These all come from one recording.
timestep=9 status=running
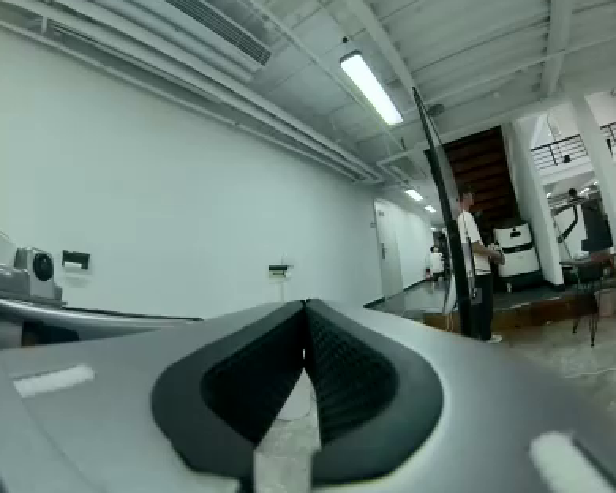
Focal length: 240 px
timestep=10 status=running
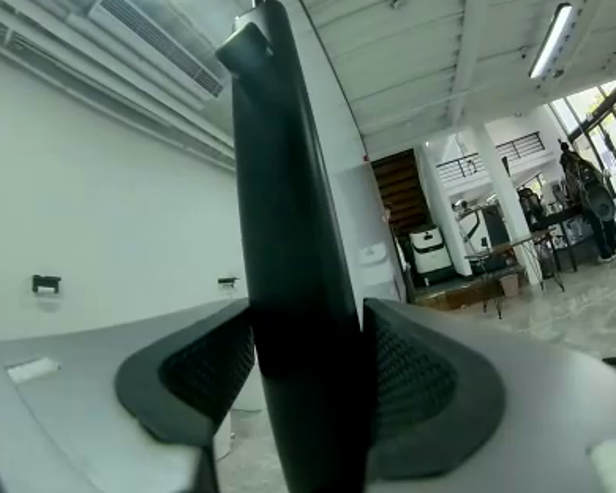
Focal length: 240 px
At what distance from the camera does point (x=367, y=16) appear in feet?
4.2
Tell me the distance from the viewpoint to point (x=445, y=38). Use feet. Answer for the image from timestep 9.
4.4
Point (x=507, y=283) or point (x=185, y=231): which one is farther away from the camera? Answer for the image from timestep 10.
point (x=507, y=283)
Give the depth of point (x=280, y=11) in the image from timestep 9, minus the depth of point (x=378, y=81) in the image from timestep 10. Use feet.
-3.1
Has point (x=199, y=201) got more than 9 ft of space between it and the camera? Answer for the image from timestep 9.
No
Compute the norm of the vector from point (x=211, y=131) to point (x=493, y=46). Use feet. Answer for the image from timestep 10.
10.7
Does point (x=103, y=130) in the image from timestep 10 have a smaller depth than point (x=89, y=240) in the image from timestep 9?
No
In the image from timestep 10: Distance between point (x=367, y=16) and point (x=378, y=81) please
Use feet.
2.8
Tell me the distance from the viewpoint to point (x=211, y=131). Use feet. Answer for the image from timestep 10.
6.6
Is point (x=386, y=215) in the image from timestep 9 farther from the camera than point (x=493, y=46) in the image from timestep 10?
Yes
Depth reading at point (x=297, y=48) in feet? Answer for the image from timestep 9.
4.9
